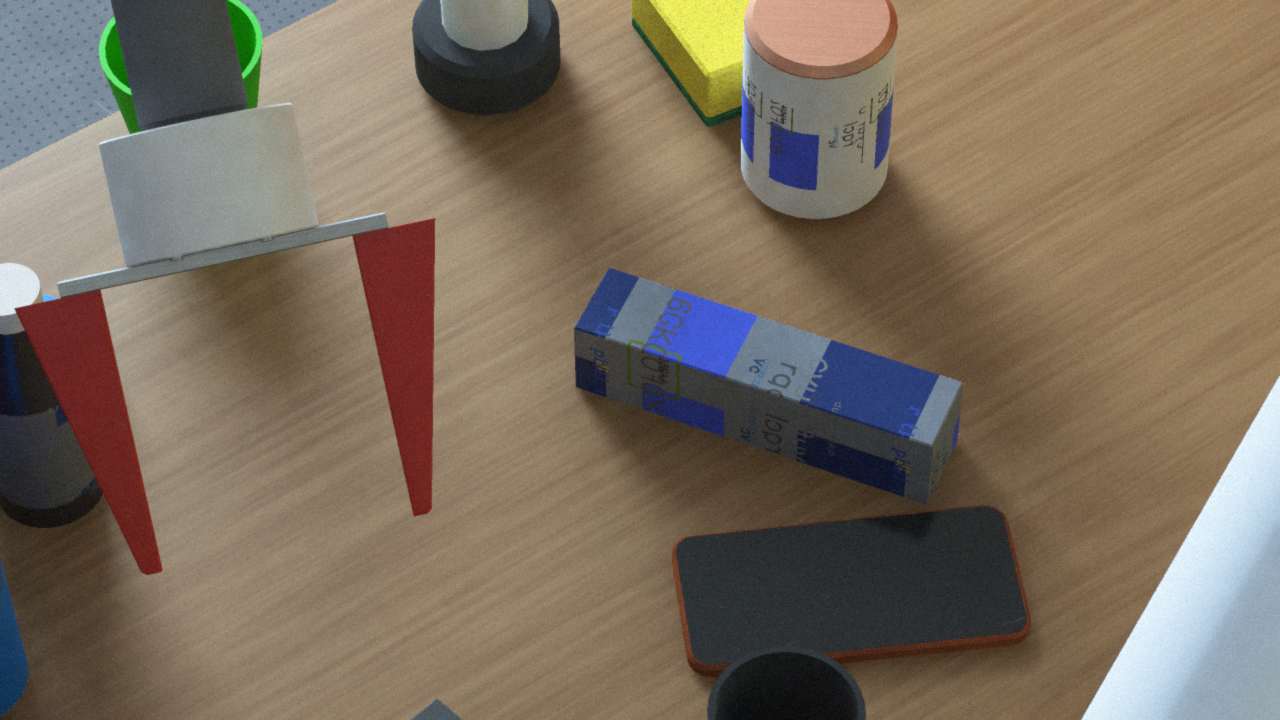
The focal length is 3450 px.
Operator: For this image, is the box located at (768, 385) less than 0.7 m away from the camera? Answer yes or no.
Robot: no
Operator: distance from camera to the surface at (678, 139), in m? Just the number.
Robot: 1.76
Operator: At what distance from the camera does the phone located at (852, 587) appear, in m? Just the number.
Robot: 1.57
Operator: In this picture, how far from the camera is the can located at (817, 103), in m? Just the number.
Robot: 1.65
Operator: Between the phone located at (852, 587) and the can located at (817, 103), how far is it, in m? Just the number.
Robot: 0.24
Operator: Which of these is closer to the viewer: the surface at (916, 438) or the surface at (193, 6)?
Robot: surface at (193, 6)
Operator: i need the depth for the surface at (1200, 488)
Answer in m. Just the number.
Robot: 1.61
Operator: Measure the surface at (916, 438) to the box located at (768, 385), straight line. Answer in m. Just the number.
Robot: 0.07
